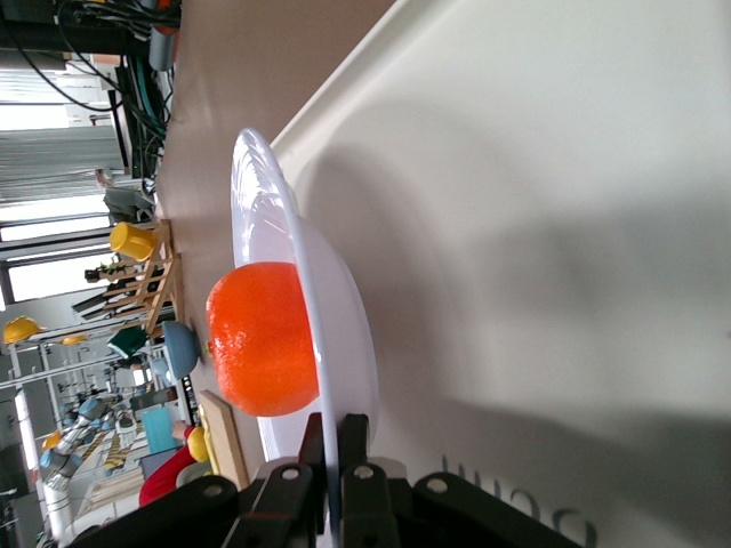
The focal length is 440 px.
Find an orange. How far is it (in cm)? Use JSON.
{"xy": [259, 347], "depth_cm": 17.7}
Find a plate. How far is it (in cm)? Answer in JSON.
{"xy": [270, 228], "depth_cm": 23.9}
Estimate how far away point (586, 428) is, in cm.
13.2
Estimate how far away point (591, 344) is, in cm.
12.5
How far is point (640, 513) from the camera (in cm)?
12.2
